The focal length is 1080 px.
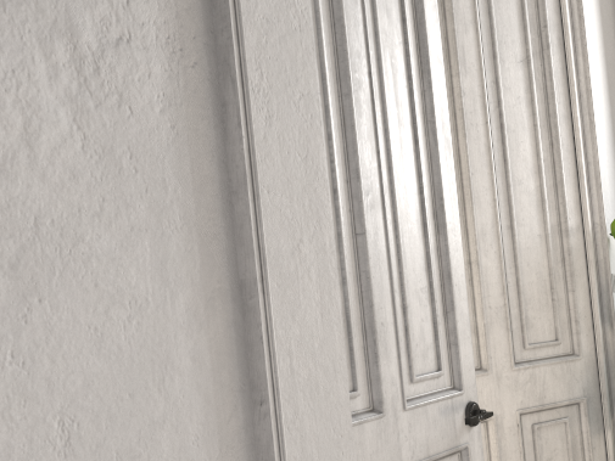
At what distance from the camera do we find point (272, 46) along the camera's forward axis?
8.91 feet

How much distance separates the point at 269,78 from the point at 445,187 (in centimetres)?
95

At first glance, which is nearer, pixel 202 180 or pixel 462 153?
pixel 202 180

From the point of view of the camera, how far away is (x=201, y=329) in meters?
2.37

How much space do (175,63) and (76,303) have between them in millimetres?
623

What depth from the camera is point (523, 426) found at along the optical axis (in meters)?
4.12

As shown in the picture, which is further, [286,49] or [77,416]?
[286,49]

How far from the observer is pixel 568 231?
432cm

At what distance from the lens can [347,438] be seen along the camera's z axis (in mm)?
2780

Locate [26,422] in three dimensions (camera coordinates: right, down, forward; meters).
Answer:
(-0.51, 0.35, 1.94)

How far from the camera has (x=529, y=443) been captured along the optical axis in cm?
412

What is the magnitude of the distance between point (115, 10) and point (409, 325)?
1356 mm

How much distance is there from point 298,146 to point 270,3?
362 millimetres

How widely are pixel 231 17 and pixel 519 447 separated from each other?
2.27 m

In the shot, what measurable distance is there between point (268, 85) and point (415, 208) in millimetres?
812

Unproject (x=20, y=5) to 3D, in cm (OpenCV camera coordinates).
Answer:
(-54, -42, 206)

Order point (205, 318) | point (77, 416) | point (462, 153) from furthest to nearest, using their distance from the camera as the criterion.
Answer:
1. point (462, 153)
2. point (205, 318)
3. point (77, 416)

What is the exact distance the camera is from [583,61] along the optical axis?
447cm

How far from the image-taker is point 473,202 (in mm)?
4072

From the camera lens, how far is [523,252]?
422 cm

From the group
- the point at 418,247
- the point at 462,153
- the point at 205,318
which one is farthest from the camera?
the point at 462,153

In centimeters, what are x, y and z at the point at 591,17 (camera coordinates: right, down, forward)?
(123, -92, 470)

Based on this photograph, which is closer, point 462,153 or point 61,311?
point 61,311
